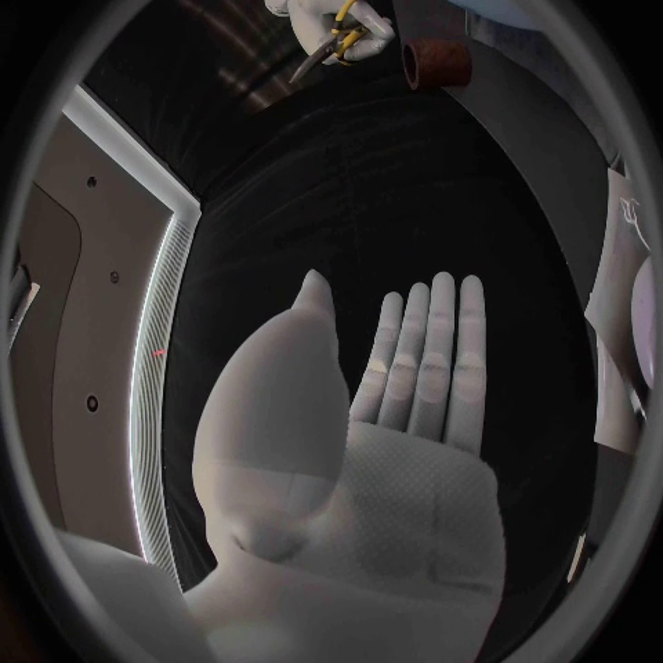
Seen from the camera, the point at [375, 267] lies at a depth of 567 millimetres.
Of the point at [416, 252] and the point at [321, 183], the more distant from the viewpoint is the point at [321, 183].
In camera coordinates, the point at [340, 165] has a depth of 739 millimetres.
